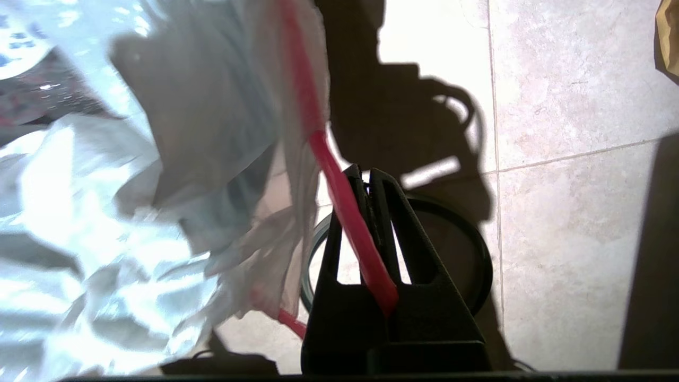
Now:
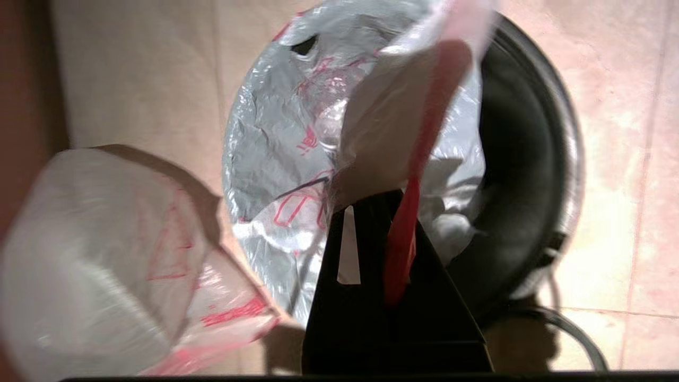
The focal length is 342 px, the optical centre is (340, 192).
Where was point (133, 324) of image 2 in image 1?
out of view
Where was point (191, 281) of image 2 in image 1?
out of view
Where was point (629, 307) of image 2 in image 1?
[498, 165]
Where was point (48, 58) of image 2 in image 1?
out of view
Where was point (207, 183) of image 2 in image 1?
out of view
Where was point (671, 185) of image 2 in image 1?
out of view
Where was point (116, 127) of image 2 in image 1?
out of view
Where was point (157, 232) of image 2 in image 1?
out of view
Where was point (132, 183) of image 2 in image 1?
out of view
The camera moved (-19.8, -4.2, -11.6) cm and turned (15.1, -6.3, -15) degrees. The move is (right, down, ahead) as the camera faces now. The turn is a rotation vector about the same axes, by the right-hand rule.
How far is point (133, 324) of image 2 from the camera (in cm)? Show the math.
In image 1: out of view, so can't triangulate
Depth by eye ≈ 44.3 cm
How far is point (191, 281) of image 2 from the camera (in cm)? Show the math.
In image 1: out of view, so can't triangulate
Depth by eye ≈ 52.1 cm
